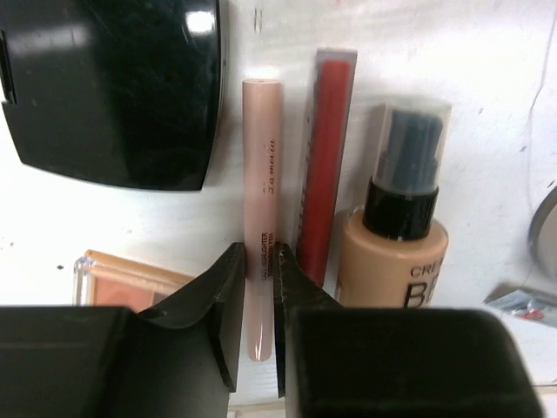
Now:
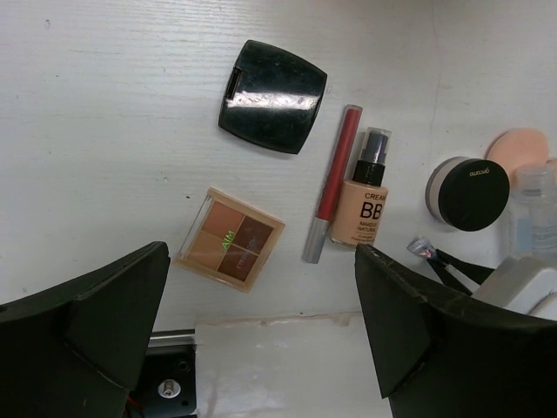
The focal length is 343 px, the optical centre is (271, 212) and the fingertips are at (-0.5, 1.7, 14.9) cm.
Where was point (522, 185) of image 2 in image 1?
out of view
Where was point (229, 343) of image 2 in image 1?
out of view
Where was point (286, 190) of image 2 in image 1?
[224, 240]
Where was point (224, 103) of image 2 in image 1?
[5, 112]
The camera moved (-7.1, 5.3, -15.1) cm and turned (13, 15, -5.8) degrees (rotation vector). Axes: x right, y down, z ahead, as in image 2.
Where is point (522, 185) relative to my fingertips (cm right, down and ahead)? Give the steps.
In image 1: out of view, so can't triangulate
Estimated depth ≈ 29.4 cm
Right of the camera ≈ 21.8 cm
Down from the camera ≈ -2.3 cm
Offset = (right, down, depth) − fingertips = (21.8, -2.3, 29.4) − (-0.5, 1.7, 14.9) = (22.3, -4.0, 14.5) cm
Between the fingers? no
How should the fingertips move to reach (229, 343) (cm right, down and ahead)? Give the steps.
In image 1: out of view, so can't triangulate
Estimated depth ≈ 30.5 cm
Right of the camera = (x − centre x) × depth ÷ focal length = (229 − 271) × 30.5 ÷ 343 = -3.7 cm
Down from the camera = (y − centre y) × depth ÷ focal length = (343 − 212) × 30.5 ÷ 343 = 11.6 cm
Offset = (right, down, depth) − fingertips = (-3.7, 11.6, 30.5) − (-0.5, 1.7, 14.9) = (-3.2, 9.9, 15.6) cm
Between the fingers? no
